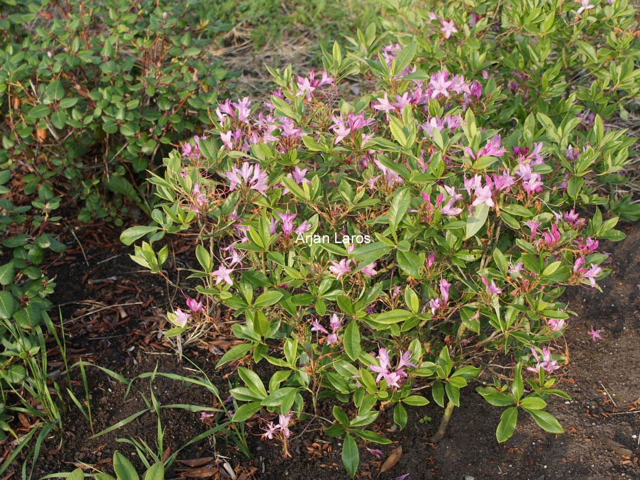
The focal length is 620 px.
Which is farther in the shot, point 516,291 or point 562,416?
point 562,416

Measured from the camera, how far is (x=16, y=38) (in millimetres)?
3556

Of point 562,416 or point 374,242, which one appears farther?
point 562,416

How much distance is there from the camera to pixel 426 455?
2252 millimetres

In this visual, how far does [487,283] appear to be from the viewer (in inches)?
72.8

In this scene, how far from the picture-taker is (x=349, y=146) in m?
1.98

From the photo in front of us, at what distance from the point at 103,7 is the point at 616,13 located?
260 cm

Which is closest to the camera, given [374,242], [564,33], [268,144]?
[374,242]

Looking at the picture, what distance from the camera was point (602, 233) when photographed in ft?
6.71

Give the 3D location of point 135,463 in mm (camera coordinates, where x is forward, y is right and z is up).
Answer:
(2241, -664, -805)

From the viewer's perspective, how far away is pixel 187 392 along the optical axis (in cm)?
250

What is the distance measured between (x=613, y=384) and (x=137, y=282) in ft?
7.04

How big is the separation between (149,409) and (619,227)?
2.41 metres

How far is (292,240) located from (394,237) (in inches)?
14.4

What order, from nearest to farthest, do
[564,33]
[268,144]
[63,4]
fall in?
[268,144]
[564,33]
[63,4]

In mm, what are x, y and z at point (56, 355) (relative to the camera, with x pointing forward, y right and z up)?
(2671, -1127, -492)

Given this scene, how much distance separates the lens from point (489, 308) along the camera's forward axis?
6.10 ft

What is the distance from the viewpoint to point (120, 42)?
10.6 ft

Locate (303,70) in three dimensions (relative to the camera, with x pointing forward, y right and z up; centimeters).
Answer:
(444, -12, 122)

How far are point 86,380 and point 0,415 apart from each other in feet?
1.20

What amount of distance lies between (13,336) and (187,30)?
203 centimetres

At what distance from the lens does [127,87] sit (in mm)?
3027

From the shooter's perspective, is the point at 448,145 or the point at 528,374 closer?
the point at 448,145
